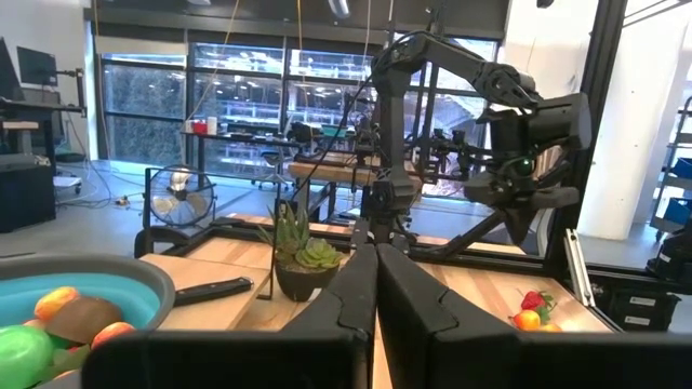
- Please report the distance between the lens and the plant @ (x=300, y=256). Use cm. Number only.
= 52.6
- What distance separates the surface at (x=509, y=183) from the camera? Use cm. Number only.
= 51.6
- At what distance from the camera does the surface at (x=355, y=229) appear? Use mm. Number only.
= 796
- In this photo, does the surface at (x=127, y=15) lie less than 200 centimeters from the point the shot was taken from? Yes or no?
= no
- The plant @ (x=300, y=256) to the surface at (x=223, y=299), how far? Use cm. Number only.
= 13.4
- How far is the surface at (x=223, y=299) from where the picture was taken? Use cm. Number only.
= 42.4
